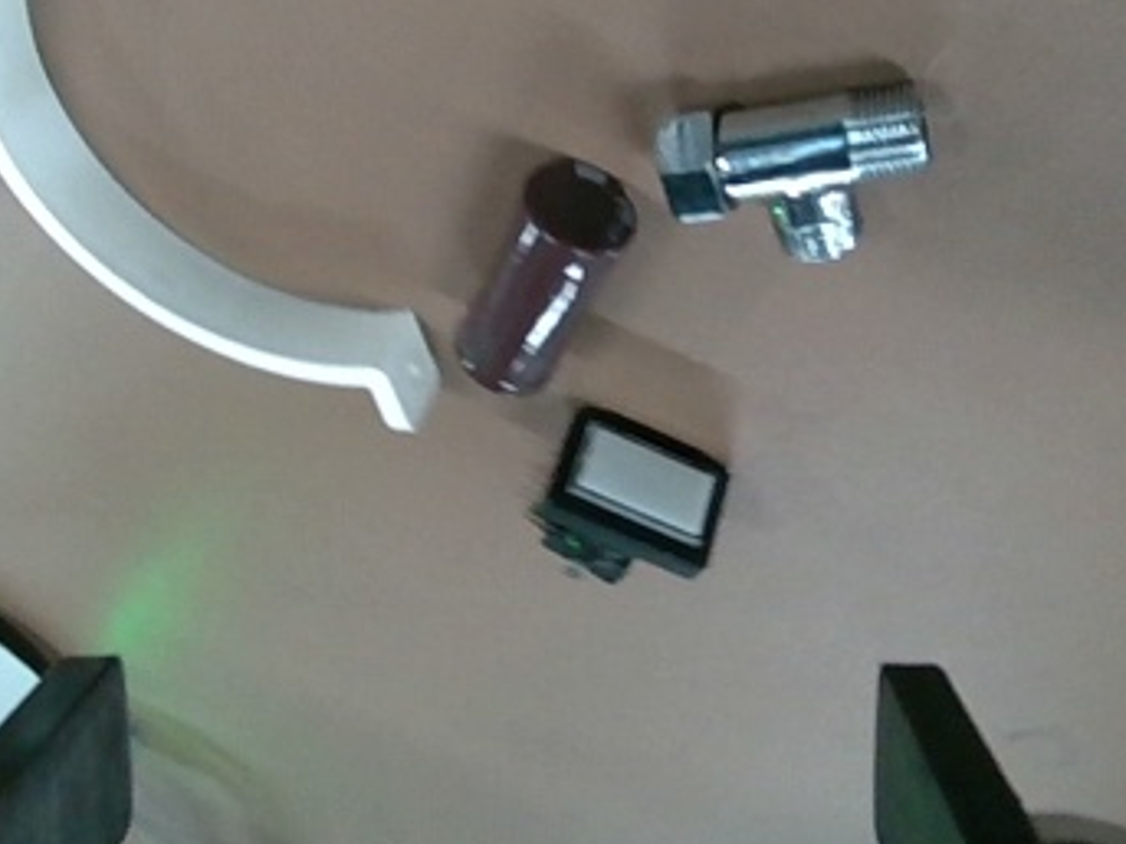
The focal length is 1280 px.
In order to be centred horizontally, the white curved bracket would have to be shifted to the right.
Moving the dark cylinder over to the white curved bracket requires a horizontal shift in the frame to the left.
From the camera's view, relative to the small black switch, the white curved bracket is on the left.
